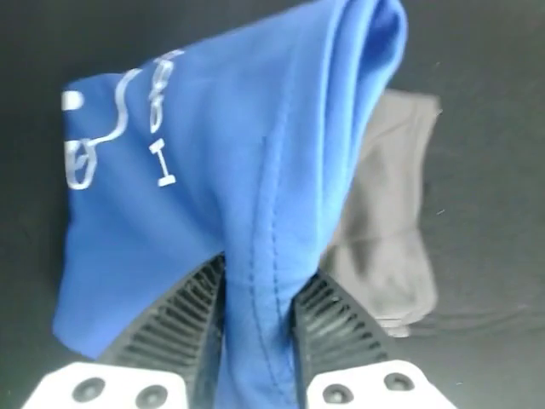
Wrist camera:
From the lens, the point at (513, 250) is about 0.277 m away.
The point at (408, 320) lies at roughly 0.236 m from the camera.
Seen from the camera, of the point at (62, 377) and the point at (207, 276) the further one is the point at (207, 276).
Between the point at (123, 396) and the point at (43, 95), the greater distance from the camera belongs to the point at (43, 95).
